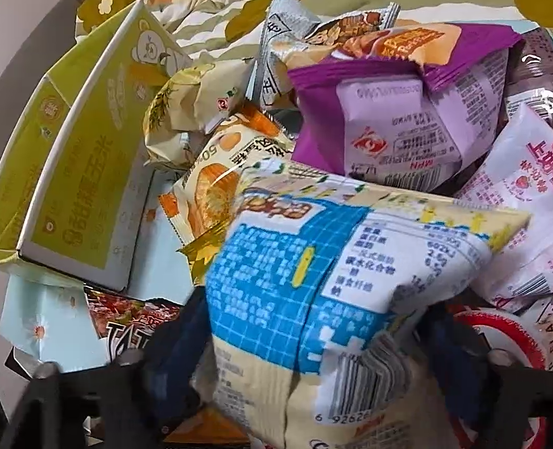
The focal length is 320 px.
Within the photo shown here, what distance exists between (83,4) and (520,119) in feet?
4.83

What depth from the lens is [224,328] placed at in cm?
9.0

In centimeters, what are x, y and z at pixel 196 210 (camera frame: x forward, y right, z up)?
(20.4, -5.3, 0.9)

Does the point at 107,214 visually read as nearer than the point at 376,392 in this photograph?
No

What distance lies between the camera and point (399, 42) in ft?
0.38

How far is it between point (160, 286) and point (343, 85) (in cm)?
23.7

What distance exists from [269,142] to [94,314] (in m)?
0.14

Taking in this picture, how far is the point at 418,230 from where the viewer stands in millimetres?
77

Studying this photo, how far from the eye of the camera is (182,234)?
0.23 meters

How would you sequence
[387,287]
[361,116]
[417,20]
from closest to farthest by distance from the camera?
1. [387,287]
2. [361,116]
3. [417,20]

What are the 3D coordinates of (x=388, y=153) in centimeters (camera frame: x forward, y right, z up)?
(10.5, 3.9, 2.5)

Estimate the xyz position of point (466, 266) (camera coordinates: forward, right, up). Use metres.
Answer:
(0.071, 0.048, -0.011)

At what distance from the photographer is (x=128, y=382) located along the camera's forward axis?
0.07 metres

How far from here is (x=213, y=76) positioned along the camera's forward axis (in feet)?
0.69

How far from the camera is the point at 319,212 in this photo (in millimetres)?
92

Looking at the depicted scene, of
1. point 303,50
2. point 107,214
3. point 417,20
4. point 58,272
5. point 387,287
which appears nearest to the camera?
point 387,287

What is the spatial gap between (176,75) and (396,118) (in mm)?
198

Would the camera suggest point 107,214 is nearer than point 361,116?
No

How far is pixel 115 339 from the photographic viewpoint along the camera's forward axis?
125mm

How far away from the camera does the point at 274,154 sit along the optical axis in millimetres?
186

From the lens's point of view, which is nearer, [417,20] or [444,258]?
[444,258]

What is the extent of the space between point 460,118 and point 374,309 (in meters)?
0.09

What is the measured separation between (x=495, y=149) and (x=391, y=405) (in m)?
0.12
